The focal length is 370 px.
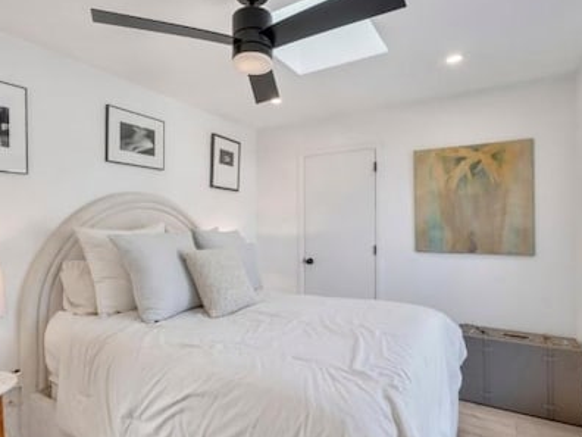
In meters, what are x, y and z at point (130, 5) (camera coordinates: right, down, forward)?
(-0.80, -1.04, 1.86)

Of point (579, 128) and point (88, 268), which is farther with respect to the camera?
point (579, 128)

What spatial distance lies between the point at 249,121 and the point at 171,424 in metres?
3.12

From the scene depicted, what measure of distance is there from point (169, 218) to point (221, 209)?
74 cm

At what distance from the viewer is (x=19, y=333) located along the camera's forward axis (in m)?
2.03

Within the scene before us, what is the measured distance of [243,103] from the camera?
3.31 meters

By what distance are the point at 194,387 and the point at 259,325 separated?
58cm

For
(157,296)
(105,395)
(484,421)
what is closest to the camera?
(105,395)

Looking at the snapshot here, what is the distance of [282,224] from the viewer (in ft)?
12.9

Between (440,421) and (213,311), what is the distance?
4.00 ft

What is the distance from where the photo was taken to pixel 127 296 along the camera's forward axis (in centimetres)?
206

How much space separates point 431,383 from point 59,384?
1761 mm

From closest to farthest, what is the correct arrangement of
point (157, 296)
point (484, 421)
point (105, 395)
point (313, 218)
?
point (105, 395) < point (157, 296) < point (484, 421) < point (313, 218)

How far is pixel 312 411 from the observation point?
1.03 m

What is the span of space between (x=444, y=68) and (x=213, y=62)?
1.57m

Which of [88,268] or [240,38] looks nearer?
[240,38]

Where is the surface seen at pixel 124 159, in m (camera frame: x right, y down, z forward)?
(-1.24, -0.42, 2.71)

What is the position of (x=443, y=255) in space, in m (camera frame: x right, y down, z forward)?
(1.29, 0.33, 3.13)

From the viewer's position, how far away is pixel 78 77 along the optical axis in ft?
8.08

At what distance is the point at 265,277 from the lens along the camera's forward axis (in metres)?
4.01

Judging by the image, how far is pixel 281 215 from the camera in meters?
3.96

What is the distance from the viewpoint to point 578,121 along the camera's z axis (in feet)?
8.71

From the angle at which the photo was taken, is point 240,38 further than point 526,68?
No
